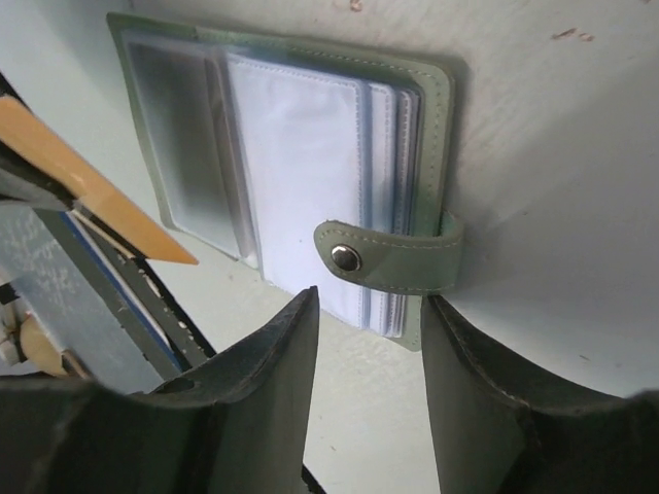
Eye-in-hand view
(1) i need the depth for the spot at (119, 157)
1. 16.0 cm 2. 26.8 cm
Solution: 2.
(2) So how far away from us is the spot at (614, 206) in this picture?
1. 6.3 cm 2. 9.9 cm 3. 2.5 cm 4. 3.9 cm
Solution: 2.
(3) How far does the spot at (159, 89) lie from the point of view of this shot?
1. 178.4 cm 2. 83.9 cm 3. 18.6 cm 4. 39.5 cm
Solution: 3.
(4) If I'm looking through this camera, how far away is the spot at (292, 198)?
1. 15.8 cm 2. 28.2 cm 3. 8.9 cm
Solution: 1.
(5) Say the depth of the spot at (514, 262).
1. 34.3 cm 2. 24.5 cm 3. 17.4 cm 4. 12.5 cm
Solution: 4.
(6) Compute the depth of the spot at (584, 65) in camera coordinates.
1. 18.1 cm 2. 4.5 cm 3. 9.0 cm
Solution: 3.
